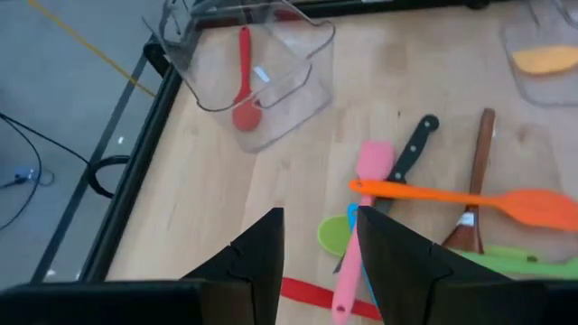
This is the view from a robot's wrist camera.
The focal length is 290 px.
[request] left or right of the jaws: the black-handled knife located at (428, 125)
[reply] right
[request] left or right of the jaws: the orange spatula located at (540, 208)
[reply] right
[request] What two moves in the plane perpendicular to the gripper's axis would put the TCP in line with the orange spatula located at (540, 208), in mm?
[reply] right: 219 millimeters; down: 73 millimeters
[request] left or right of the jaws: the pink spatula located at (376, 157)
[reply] right
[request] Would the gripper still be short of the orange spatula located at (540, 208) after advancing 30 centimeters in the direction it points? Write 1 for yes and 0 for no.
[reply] 0
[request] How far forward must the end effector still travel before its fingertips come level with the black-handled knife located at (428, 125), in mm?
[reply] 230 millimeters
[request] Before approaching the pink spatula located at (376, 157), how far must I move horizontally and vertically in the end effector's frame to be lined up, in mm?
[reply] right: 86 millimeters; down: 50 millimeters
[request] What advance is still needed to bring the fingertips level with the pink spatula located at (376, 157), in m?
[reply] 0.220 meters
